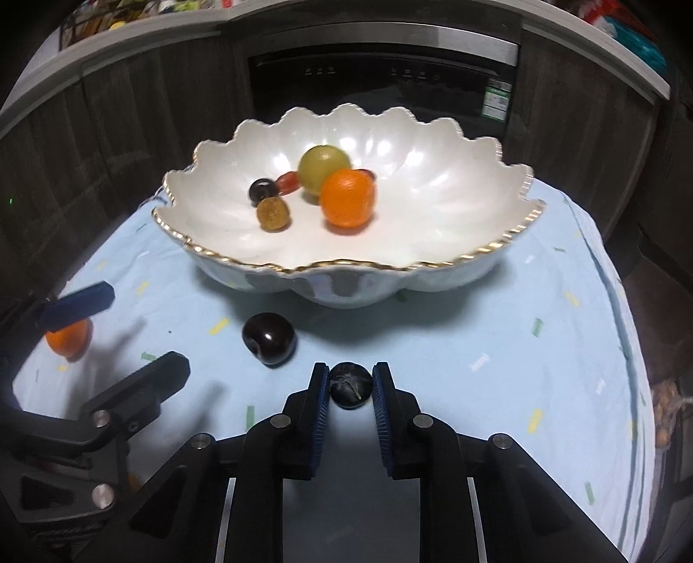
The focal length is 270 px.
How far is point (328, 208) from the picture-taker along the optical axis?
6.89 inches

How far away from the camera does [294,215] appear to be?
0.208 meters

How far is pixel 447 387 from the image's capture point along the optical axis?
12.2 centimetres

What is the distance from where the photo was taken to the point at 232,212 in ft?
0.672

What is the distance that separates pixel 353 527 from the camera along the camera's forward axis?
8.2cm

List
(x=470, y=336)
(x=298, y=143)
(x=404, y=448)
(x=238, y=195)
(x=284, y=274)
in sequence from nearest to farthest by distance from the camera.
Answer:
(x=404, y=448) < (x=284, y=274) < (x=470, y=336) < (x=238, y=195) < (x=298, y=143)

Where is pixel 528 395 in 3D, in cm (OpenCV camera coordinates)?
(9.6, 5.2, 11.4)

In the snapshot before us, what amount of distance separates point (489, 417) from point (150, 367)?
0.150m

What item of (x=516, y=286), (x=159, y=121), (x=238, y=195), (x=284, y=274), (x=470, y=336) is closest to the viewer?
(x=284, y=274)

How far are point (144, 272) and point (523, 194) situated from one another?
302 millimetres

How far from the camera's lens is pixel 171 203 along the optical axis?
5.65 inches

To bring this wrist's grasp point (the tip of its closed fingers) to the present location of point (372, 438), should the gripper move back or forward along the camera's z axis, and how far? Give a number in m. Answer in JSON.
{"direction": "back", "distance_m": 0.020}

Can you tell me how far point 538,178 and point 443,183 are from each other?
0.364m

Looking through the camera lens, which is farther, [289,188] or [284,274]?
[289,188]

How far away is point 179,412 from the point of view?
113mm

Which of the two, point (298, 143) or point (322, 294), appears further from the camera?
point (298, 143)

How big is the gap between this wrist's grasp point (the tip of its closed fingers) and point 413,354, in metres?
0.033

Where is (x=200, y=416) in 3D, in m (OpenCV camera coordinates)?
(-0.077, 0.061, 0.112)

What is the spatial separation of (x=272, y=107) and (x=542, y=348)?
685 mm

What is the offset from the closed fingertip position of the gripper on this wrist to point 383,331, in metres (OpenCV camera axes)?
(0.017, -0.018, 0.016)

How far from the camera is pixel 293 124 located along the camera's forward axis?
0.247m

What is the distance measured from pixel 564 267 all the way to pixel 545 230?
0.052 metres

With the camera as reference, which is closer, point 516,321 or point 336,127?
point 516,321

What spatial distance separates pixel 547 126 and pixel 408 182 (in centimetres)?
37.4

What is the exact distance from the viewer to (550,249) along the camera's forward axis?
18.7cm

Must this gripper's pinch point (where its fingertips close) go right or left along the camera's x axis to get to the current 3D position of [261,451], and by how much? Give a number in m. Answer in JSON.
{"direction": "left", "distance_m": 0.026}

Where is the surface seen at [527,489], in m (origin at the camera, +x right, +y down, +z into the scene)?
(0.046, 0.049, 0.044)
